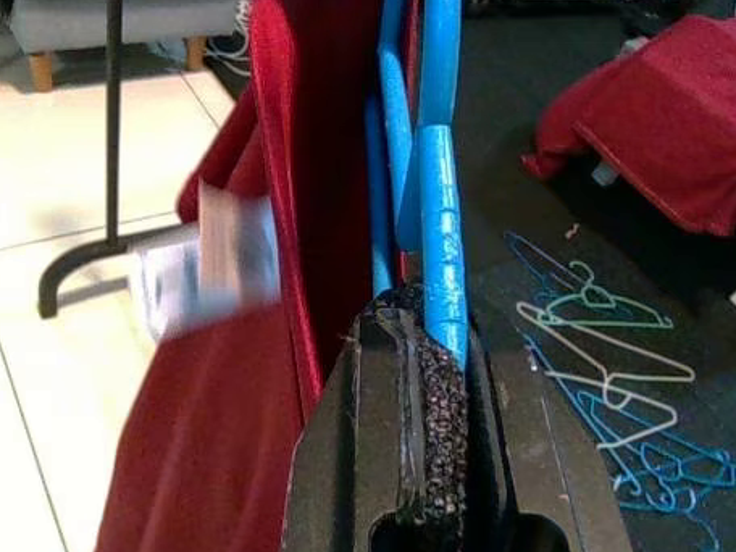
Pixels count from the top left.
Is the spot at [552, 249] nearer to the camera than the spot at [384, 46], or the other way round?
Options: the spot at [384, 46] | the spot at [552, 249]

the spot at [384, 46]

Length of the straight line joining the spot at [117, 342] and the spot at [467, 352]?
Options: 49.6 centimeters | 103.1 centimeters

103.1 centimeters

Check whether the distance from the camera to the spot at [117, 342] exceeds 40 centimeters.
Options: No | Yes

Yes

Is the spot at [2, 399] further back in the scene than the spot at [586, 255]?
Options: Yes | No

No

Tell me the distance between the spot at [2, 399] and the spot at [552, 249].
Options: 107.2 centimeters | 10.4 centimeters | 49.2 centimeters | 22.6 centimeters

107.2 centimeters

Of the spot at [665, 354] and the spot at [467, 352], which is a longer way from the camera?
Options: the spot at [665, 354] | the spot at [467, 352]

the spot at [665, 354]

